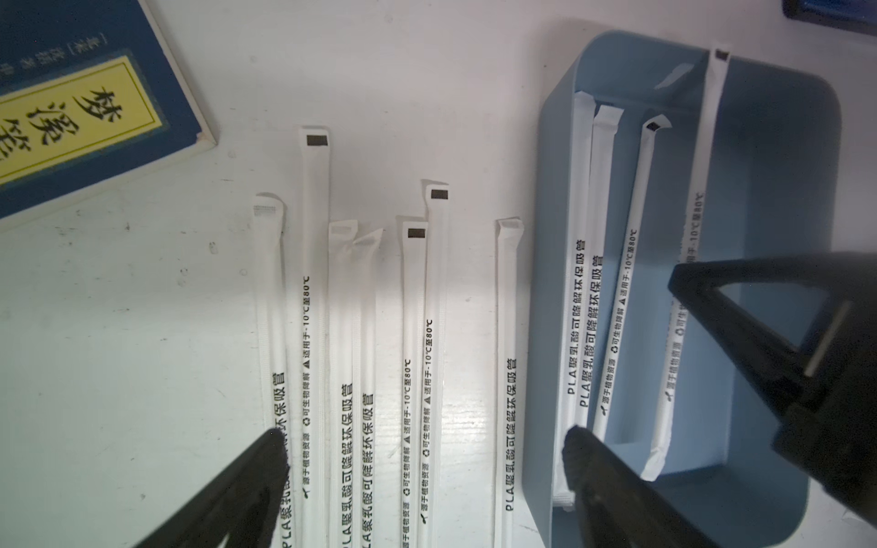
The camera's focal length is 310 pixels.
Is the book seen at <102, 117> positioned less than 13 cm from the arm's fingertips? No
